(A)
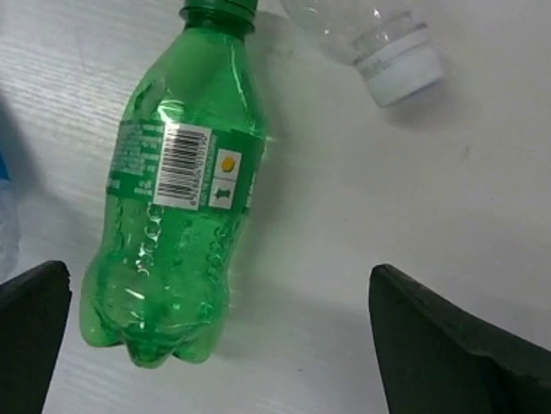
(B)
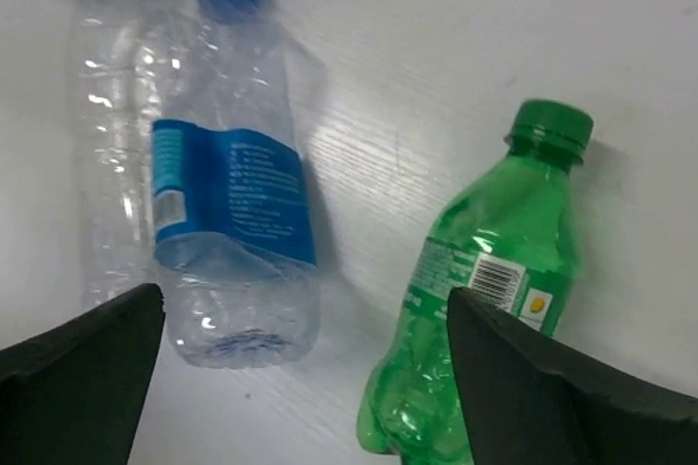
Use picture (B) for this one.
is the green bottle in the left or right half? right
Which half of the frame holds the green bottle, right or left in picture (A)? left
